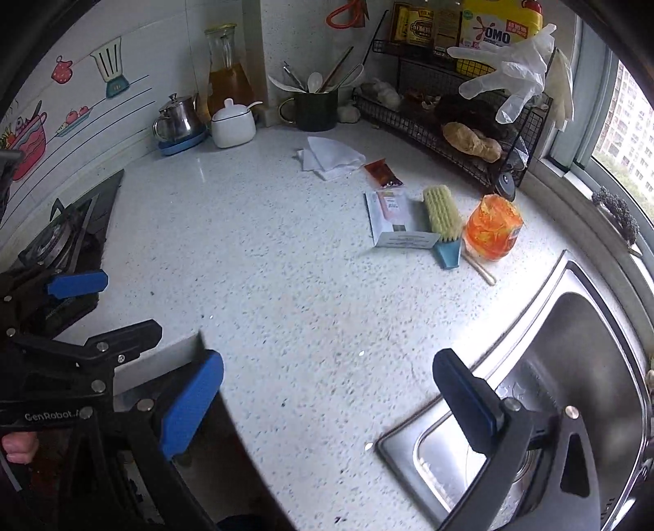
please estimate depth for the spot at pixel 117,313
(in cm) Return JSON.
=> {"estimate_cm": 20.9}
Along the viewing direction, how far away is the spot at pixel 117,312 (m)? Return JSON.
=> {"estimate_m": 0.210}
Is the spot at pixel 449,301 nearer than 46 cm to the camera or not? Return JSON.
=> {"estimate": true}
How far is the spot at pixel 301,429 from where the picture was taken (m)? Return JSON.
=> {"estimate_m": 0.159}
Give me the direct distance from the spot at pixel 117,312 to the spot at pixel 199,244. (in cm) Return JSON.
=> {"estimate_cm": 13.4}
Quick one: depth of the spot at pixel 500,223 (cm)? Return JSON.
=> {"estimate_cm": 21.5}
